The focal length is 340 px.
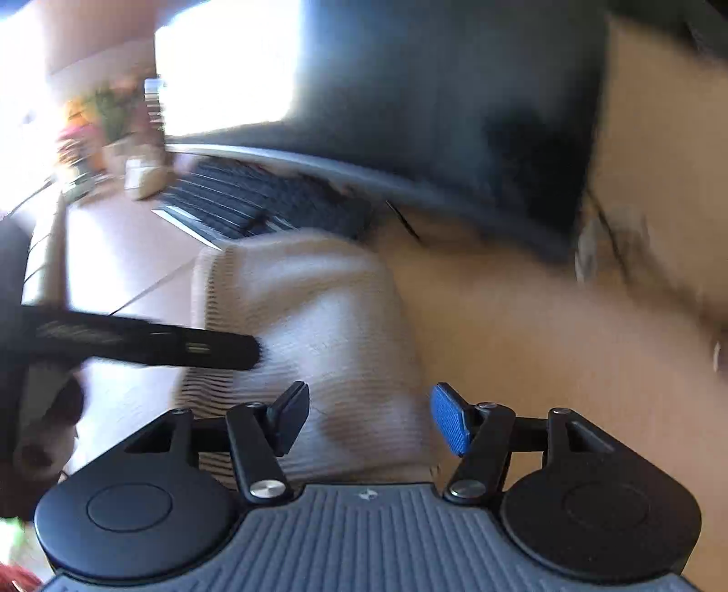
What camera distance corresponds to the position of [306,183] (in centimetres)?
40.3

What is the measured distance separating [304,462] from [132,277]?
1.385ft

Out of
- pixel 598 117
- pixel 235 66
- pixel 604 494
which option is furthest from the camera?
pixel 235 66

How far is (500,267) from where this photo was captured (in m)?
0.354

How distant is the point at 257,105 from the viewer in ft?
1.186

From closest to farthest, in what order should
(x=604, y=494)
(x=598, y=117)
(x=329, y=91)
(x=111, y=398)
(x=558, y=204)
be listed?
(x=604, y=494), (x=598, y=117), (x=558, y=204), (x=111, y=398), (x=329, y=91)

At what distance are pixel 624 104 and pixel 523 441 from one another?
0.392 meters

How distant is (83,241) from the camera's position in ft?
1.656

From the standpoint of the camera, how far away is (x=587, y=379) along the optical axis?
0.242m

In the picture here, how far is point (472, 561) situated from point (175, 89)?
2.496 ft

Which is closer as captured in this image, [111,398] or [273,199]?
[111,398]

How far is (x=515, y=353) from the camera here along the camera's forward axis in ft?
0.883

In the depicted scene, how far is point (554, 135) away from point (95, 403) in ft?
1.451

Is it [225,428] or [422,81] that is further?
[422,81]

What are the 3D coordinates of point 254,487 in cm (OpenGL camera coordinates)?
(-2.2, -3.4, -5.6)

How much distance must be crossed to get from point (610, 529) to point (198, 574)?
66 mm

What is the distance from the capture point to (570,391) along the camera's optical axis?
23.6 centimetres

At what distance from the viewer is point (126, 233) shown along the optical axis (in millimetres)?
496

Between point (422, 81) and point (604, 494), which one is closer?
point (604, 494)

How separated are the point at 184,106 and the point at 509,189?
0.604 meters

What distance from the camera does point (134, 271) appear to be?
0.396m

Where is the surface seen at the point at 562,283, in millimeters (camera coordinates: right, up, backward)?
(212, 29, -330)

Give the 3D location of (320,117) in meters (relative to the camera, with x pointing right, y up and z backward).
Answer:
(-0.052, 0.201, -0.310)
